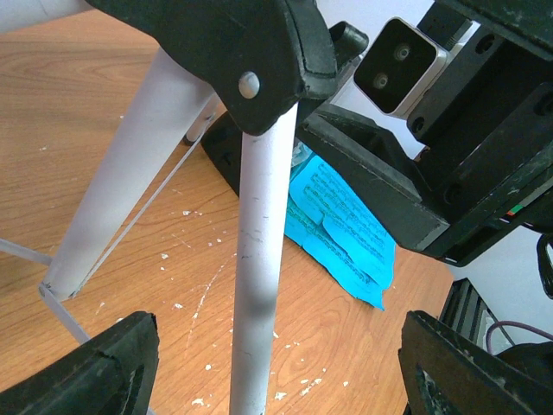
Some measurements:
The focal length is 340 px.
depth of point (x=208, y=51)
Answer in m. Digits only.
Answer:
0.078
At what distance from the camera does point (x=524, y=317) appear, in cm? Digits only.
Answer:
67.1
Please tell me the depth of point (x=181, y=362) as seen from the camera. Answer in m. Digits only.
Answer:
0.265
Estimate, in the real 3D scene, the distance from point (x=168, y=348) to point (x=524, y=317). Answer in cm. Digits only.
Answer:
72.2
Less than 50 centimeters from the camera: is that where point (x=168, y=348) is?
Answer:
Yep.
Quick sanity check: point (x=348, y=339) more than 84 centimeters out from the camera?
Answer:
Nope.
